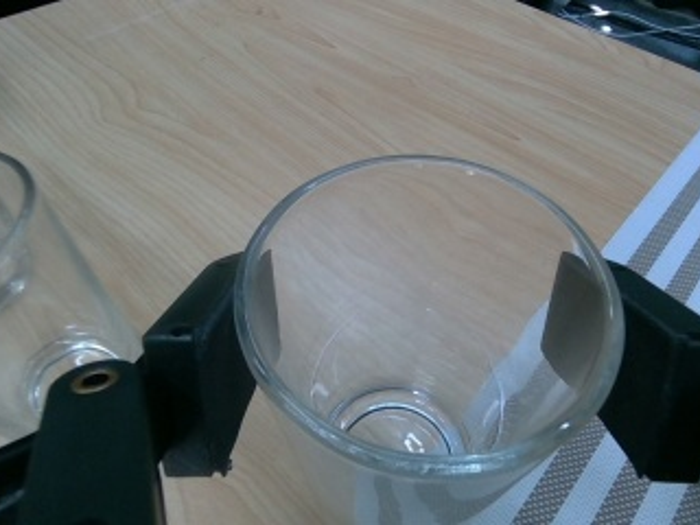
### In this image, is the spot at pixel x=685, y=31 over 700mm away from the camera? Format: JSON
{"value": true}

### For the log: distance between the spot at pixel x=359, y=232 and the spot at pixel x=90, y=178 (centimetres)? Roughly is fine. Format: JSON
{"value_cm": 25}

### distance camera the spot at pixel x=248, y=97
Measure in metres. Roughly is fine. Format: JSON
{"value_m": 0.35}

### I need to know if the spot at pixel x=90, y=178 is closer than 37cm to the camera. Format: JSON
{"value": true}

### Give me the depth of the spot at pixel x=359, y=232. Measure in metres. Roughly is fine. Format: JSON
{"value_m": 0.11}

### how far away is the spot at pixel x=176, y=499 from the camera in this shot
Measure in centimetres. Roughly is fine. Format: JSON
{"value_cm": 18}

